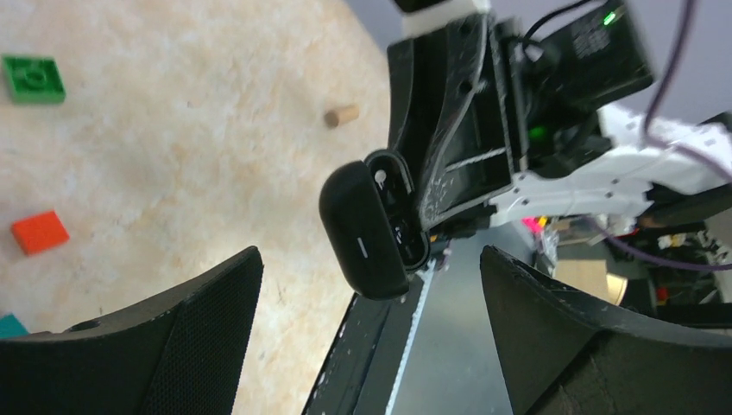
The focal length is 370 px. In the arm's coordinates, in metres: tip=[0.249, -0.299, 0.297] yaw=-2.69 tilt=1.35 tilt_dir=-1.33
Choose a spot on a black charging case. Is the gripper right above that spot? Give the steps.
Black charging case: at (367, 230)
Going straight down, the gripper lands at: (347, 263)
Offset right in the image ≈ 0.002 m
Offset up in the image ≈ 0.013 m
Image right, in the arm's axes = (cos(yaw), sin(yaw)) = (cos(-2.69), sin(-2.69)) = (-0.900, -0.436)
Image up, in the arm's axes = (-sin(yaw), cos(yaw)) = (0.436, -0.900)
Move = offset right · image right + offset up · image up = 0.002 · (-0.900, -0.436) + 0.013 · (0.436, -0.900) = (0.004, -0.013) m
New position = tip + move = (0.249, -0.299) + (0.004, -0.013) = (0.253, -0.312) m
Distance to move = √(0.004² + (-0.013)²) = 0.014 m
Lined up (within 0.02 m)? 0.014 < 0.02, so yes
